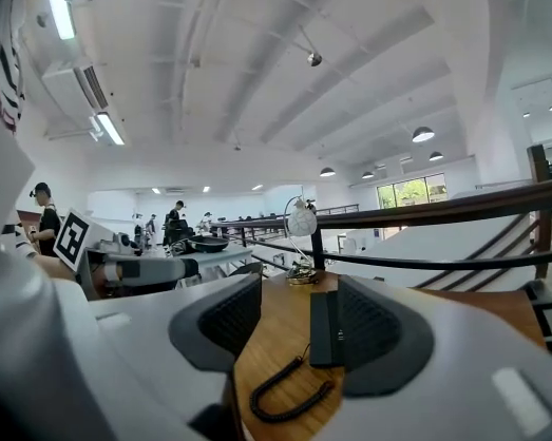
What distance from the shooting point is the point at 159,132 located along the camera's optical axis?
3.863m

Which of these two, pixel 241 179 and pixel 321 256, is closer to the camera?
pixel 321 256

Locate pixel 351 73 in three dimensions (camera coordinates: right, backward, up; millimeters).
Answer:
(1573, -2376, 3191)

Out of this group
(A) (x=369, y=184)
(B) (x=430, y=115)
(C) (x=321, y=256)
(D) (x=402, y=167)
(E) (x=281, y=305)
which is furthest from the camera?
(A) (x=369, y=184)

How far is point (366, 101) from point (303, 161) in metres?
3.187

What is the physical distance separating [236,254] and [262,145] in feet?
15.933

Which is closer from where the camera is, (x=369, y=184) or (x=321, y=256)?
(x=321, y=256)

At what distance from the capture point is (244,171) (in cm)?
532.2

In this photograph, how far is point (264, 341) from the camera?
449 mm

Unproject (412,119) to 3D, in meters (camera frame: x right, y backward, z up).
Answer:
(4.321, -3.416, 3.173)

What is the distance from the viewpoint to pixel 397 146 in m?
4.670

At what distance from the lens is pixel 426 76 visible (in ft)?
5.985

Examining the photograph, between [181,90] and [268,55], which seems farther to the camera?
[181,90]

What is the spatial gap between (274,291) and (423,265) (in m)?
0.662

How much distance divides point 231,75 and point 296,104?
1.871 meters

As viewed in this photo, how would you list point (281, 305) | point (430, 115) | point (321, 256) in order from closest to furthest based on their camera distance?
point (281, 305) → point (321, 256) → point (430, 115)

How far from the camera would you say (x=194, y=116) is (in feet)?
11.736

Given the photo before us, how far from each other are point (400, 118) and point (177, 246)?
20.843 ft

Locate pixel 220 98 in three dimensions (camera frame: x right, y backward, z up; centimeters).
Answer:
(-141.9, -311.9, 282.0)

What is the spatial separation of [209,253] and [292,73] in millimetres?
3683

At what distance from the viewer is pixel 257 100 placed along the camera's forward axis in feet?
10.986

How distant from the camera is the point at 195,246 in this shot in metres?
1.857

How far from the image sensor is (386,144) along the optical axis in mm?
4741
